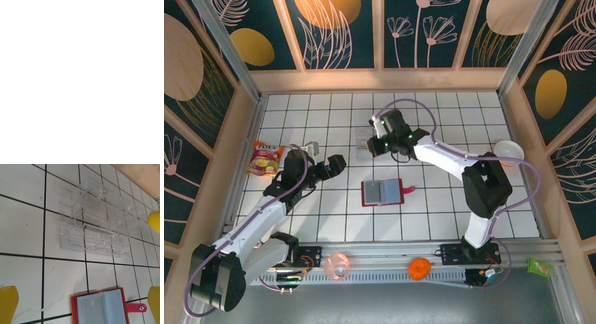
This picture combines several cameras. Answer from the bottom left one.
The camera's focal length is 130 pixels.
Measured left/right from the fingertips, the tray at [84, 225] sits 0.7 centimeters right.
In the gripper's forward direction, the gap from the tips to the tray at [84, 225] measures 23.9 centimeters.
